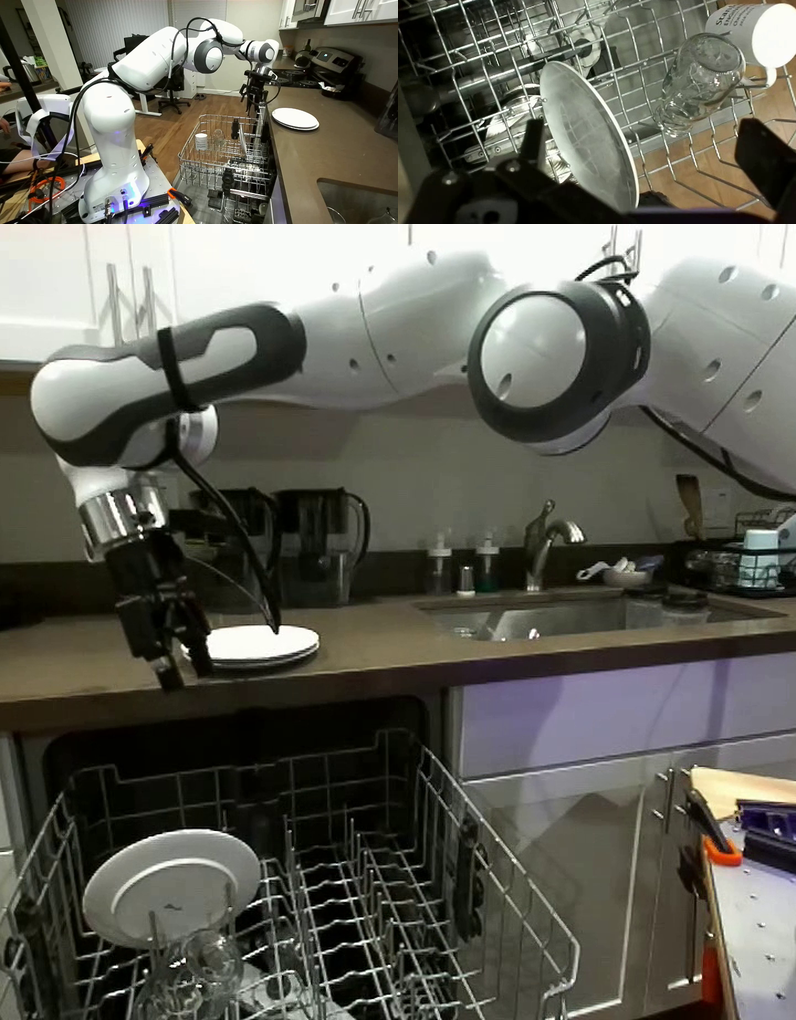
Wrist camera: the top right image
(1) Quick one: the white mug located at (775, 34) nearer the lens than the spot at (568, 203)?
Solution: No
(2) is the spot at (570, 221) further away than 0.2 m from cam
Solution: No
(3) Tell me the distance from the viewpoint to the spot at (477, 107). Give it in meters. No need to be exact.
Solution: 0.48
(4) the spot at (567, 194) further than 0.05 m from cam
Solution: Yes
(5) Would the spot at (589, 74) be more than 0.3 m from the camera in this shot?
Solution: Yes
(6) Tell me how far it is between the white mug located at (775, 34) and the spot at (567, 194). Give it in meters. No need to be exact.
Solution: 0.45
